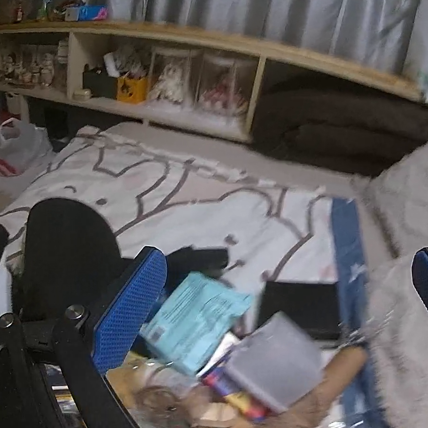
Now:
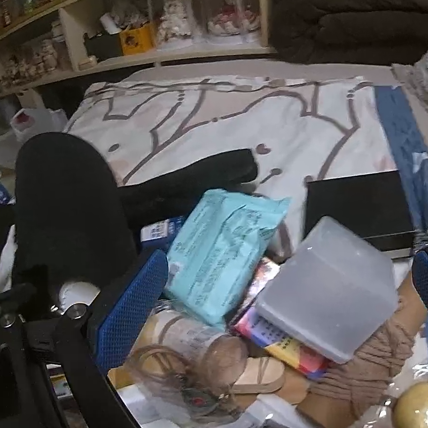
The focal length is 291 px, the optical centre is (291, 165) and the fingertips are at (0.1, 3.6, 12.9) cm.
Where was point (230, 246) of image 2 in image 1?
[207, 323]
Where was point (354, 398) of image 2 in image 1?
out of view
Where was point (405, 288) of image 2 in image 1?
[330, 368]
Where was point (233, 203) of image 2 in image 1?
[211, 290]
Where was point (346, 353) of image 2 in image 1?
[284, 406]
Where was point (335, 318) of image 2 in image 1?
[278, 381]
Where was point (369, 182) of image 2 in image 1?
[312, 289]
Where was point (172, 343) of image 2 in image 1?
[161, 384]
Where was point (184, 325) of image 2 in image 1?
[168, 373]
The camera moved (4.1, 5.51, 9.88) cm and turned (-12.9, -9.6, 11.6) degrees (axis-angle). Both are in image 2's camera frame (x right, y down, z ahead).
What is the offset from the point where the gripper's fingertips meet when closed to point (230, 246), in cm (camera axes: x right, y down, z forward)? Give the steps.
In image 1: (207, 323)
Lens distortion: too large to triangulate
Estimated depth ≈ 25.0 cm
Right of the camera ≈ -5.4 cm
Down from the camera ≈ 7.3 cm
Offset = (right, down, depth) - fingertips = (-5.4, 7.3, 25.0) - (0.1, 3.6, 12.9) = (-5.5, 3.7, 12.1) cm
Between the fingers? no
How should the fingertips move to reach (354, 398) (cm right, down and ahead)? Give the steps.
In image 1: out of view, so can't triangulate
Estimated depth ≈ 16.3 cm
Right of the camera ≈ 4.7 cm
Down from the camera ≈ 17.7 cm
Offset = (right, down, depth) - fingertips = (4.7, 17.7, 16.3) - (0.1, 3.6, 12.9) = (4.6, 14.1, 3.4) cm
Between the fingers? no
